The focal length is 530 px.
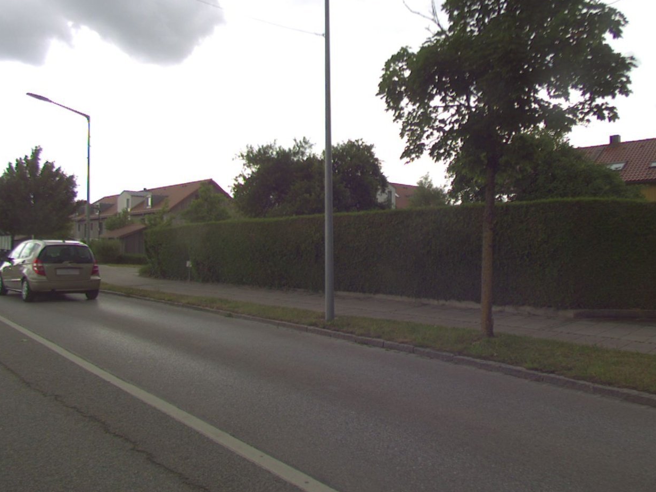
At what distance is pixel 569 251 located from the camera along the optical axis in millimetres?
9739

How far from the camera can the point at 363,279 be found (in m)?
13.4

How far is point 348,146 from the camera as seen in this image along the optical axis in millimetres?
26157

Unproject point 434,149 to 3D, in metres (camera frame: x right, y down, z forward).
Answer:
(1.57, -1.39, 7.73)

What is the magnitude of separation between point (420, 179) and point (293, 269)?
17.7 m

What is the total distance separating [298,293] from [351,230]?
265 cm

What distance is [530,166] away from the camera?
25.0 feet

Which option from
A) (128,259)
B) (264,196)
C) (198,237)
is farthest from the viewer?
(128,259)

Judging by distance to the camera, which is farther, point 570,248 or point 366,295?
point 366,295

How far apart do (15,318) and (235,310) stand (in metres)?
4.17

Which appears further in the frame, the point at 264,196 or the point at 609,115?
the point at 264,196

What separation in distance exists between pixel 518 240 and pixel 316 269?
230 inches

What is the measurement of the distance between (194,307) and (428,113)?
7.38 metres

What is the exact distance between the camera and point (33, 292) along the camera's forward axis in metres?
12.9

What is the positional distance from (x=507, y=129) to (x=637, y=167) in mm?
25461

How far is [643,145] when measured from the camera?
31151mm

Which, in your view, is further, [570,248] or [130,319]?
[130,319]

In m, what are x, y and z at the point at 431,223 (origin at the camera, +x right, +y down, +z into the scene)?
(2.31, -0.48, 11.75)

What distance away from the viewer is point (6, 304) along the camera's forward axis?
43.8ft

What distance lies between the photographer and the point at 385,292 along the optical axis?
42.8ft

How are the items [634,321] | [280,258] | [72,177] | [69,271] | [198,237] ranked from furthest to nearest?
1. [72,177]
2. [198,237]
3. [280,258]
4. [69,271]
5. [634,321]

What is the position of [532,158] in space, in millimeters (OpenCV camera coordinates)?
(2826, -1167, 7191)

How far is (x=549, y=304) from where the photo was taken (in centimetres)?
1014
